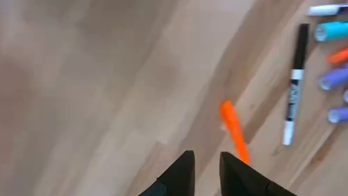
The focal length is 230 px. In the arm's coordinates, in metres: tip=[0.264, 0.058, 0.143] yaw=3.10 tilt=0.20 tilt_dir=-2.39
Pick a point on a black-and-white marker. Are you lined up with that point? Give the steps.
Black-and-white marker: at (293, 85)
Where the gripper would land: (181, 115)
Error right in the picture ≈ 0.127 m
Error up in the picture ≈ 0.032 m
Picture right, in the arm's axes = (cos(yaw), sin(yaw)) = (cos(3.10), sin(3.10)) = (-0.999, 0.042)
Picture up, in the arm's axes = (-sin(yaw), cos(yaw)) = (-0.042, -0.999)
Move = error right × picture right + error up × picture up = 0.127 × (-0.999, 0.042) + 0.032 × (-0.042, -0.999) = (-0.128, -0.027) m
Target = tip + move = (0.264, 0.058) + (-0.128, -0.027) = (0.136, 0.031) m
Length of the move = √((-0.128)² + (-0.027)²) = 0.131 m
Lined up (within 0.02 m)? 0.131 ≥ 0.02, so no
